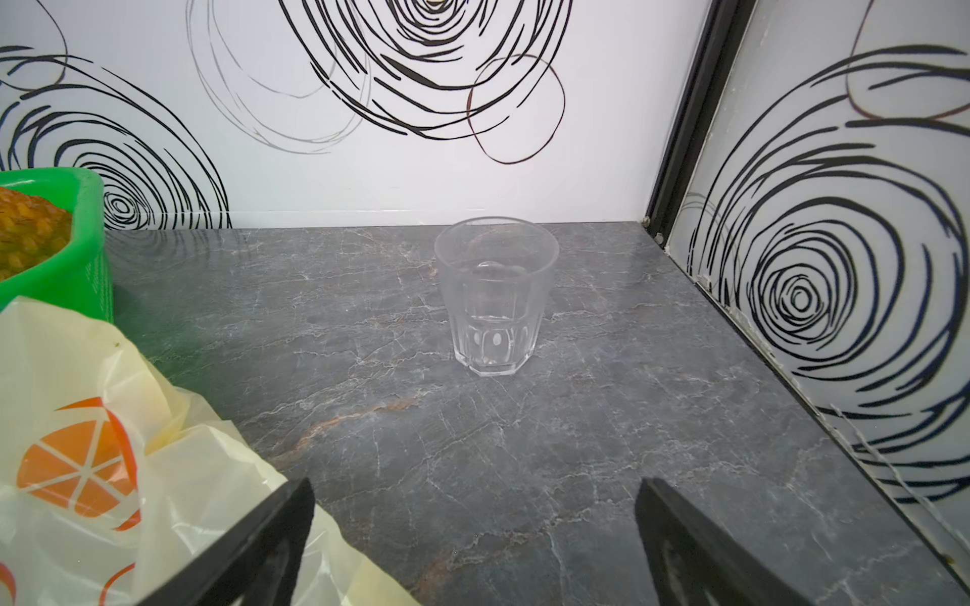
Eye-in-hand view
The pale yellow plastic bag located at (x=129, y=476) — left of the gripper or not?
Yes.
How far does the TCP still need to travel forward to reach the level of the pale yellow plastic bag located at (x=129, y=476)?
48 millimetres.
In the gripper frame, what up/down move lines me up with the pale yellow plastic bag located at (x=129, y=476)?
Down 57 millimetres.
